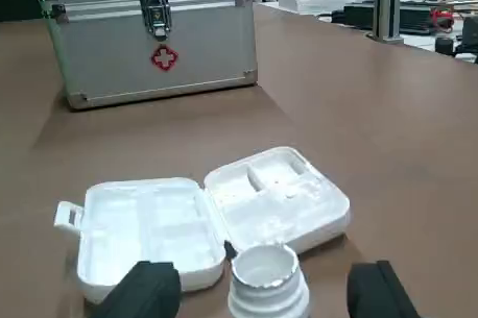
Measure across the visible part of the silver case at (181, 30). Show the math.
Actual span ≈ 24.2 cm
Edges: (54, 44), (253, 23)
Span in the image = √((253 − 54)² + (44 − 23)²) = 200 px
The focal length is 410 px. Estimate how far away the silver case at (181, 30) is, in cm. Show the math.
Depth = focal length × actual span / span in the image = 410 × 24.2 / 200 = 49.6 cm
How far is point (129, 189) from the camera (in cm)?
28.3
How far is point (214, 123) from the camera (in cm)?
45.1
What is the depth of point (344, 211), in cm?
23.8
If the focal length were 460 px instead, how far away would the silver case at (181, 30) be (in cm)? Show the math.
Depth = focal length × actual span / span in the image = 460 × 24.2 / 200 = 55.7 cm
